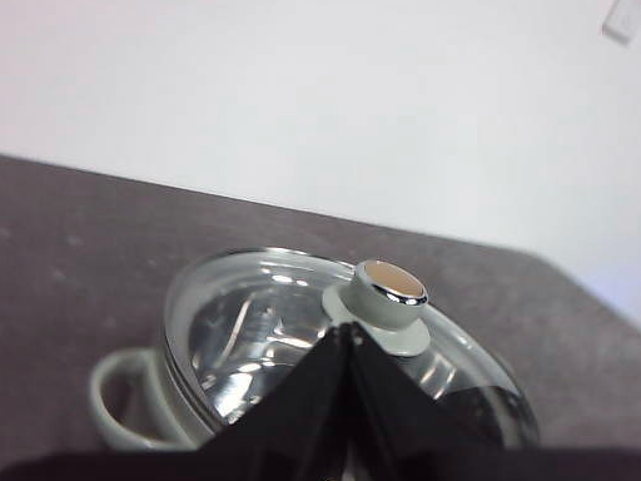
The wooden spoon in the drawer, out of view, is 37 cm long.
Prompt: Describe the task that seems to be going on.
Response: The gripper seems to be reaching toward a covered cooking pot, perhaps to lift its lid.

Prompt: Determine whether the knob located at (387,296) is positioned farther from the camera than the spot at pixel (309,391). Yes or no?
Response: yes

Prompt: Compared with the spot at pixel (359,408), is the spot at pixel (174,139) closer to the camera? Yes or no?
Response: no

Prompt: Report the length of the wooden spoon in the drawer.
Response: The wooden spoon in the drawer is 37 cm long.

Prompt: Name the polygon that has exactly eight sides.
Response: an octagon

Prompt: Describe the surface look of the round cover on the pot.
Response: clear and shiny, with bright reflections

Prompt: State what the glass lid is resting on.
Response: the pot

